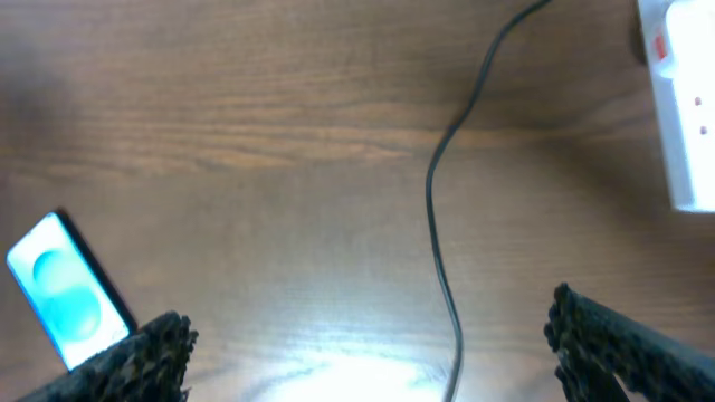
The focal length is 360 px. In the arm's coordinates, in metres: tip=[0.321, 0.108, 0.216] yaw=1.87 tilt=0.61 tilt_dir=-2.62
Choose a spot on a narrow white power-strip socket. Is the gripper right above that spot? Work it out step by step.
Narrow white power-strip socket: pixel (676, 20)
Spot straight below the gripper: (394, 281)
Offset right in the image ≈ 0.201 m
Offset up in the image ≈ 0.183 m
Image right, in the arm's axes = (cos(yaw), sin(yaw)) = (cos(1.87), sin(1.87)) = (-0.295, 0.956)
Image up, in the arm's axes = (-sin(yaw), cos(yaw)) = (-0.956, -0.295)
Move = offset right * image right + offset up * image up = 0.201 * (-0.295, 0.956) + 0.183 * (-0.956, -0.295) = (-0.234, 0.138) m
Target = tip + move = (0.321, 0.108) + (-0.234, 0.138) = (0.087, 0.246) m
Length of the move = sqrt((-0.234)^2 + 0.138^2) = 0.272 m
Lined up (within 0.02 m)? 0.272 >= 0.02, so no
